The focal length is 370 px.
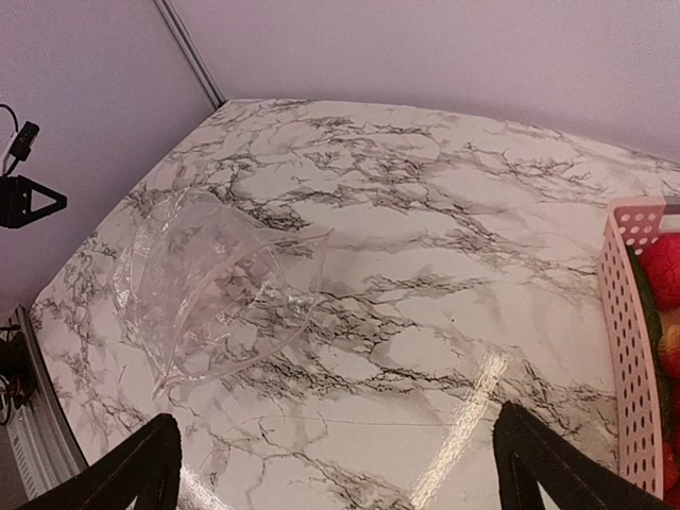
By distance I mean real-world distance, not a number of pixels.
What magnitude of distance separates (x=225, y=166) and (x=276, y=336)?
15.02 inches

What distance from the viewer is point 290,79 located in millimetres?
703

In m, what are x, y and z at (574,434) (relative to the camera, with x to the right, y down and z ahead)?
(0.191, 0.143, 0.220)

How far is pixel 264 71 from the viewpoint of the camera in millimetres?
731

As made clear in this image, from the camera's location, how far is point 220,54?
761mm

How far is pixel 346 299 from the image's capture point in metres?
0.38

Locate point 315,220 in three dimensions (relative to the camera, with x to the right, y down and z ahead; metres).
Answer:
(-0.020, -0.041, 0.465)

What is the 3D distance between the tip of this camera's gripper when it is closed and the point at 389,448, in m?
0.21

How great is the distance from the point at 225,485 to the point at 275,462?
0.06 metres

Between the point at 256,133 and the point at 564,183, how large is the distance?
0.55 meters

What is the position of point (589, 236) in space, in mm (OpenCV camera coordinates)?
(270, -17, 318)

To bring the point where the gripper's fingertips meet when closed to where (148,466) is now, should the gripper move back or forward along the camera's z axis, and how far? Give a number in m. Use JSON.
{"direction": "back", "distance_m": 0.021}

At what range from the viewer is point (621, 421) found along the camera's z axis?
0.667 ft

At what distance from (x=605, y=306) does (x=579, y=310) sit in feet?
0.08

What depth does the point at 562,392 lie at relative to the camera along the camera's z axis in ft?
0.80

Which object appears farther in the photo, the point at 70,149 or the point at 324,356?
the point at 70,149

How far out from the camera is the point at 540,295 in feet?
0.99

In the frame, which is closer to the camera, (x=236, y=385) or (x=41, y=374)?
(x=236, y=385)

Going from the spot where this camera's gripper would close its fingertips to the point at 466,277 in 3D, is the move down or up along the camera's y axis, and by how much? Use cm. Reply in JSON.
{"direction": "up", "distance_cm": 2.7}

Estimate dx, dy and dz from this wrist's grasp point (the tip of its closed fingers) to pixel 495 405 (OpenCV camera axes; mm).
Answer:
(132, 72, 167)

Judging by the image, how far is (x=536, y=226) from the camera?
0.35m

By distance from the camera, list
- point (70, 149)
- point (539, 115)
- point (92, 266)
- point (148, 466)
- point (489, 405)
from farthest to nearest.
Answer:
point (70, 149)
point (92, 266)
point (539, 115)
point (489, 405)
point (148, 466)

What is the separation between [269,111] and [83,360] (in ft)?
1.95

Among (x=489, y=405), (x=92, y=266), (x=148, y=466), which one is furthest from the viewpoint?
(x=92, y=266)

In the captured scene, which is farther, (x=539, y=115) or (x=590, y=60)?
(x=539, y=115)

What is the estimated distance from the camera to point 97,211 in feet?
2.43

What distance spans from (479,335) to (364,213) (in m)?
0.21
